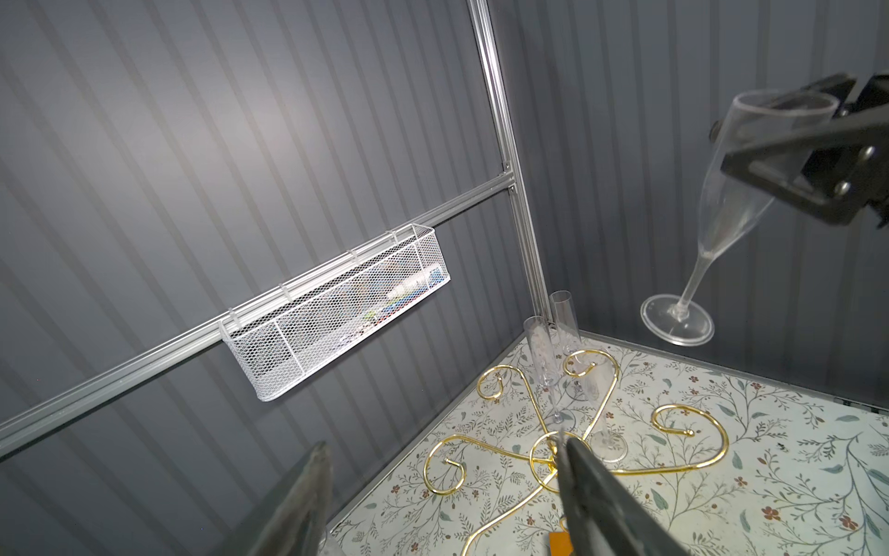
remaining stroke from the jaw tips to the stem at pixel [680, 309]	9.3 in
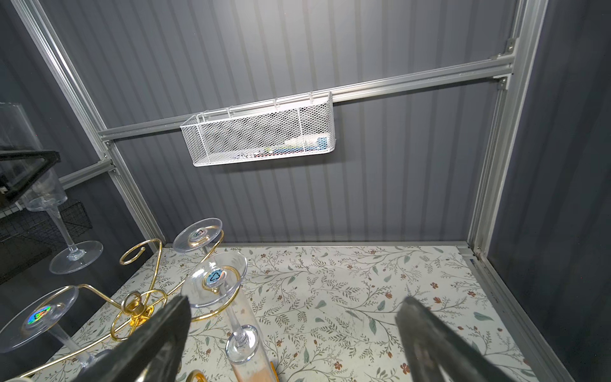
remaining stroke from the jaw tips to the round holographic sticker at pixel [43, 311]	4.0 in
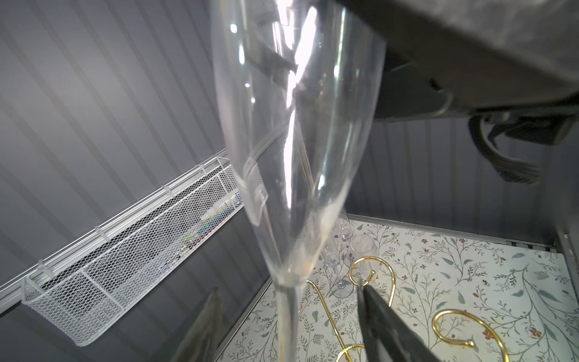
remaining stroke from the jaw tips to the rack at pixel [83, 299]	5.9 in
